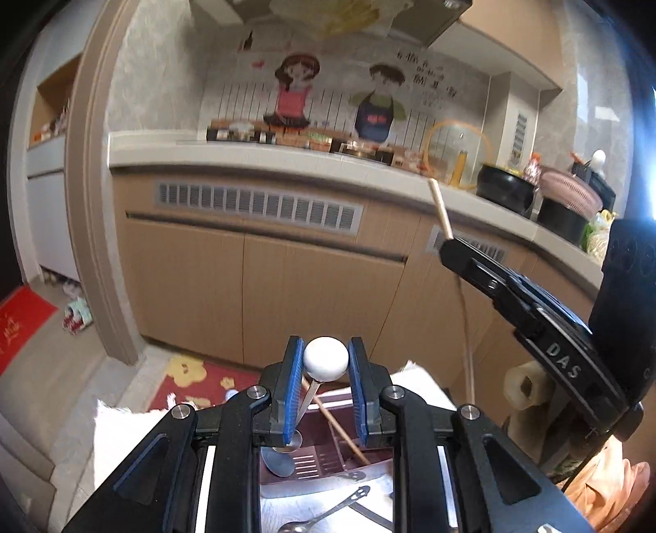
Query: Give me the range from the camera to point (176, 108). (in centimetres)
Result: 74.6 cm.
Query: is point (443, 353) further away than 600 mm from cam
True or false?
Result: True.
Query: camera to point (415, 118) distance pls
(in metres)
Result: 0.942 m.
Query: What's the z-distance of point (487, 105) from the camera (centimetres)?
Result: 84.4 cm.
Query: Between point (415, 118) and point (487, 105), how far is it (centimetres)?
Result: 42.8 cm.
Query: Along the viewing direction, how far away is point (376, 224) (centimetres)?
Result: 62.1 cm.
